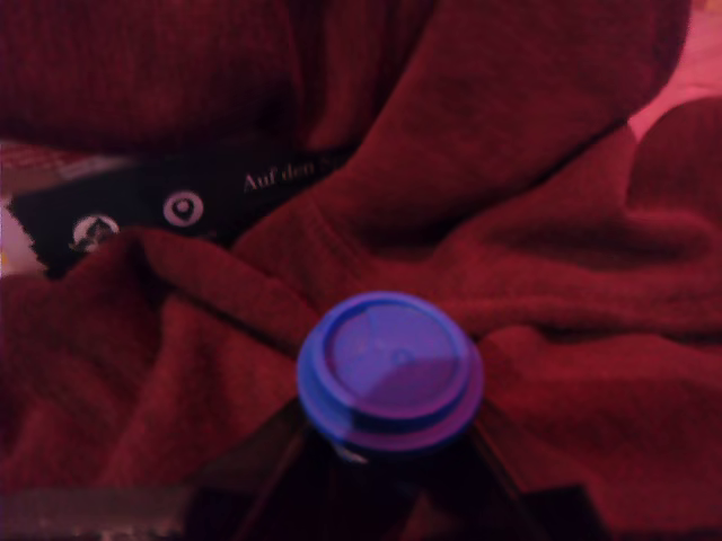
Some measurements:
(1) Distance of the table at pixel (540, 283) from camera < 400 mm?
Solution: Yes
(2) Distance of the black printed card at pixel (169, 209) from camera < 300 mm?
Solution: Yes
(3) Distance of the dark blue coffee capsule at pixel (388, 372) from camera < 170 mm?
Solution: Yes
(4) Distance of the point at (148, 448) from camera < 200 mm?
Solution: Yes
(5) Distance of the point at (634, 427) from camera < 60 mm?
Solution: No
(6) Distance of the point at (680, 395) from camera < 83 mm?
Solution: No
